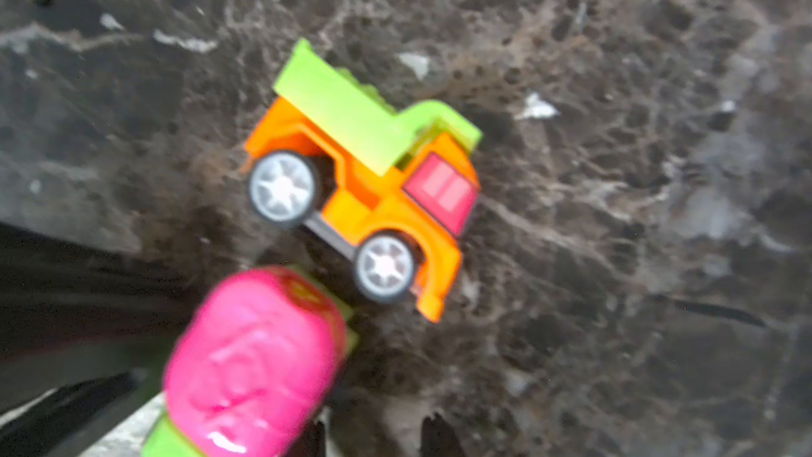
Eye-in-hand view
The distance from the camera to the orange dump truck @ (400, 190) comes out to 0.078 meters.
Taken left-right from the claw, the pink vehicle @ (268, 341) is located 0.016 meters to the left.
Aligning the claw with the orange dump truck in the end effector's frame takes 0.006 meters to the right and 0.052 meters up.
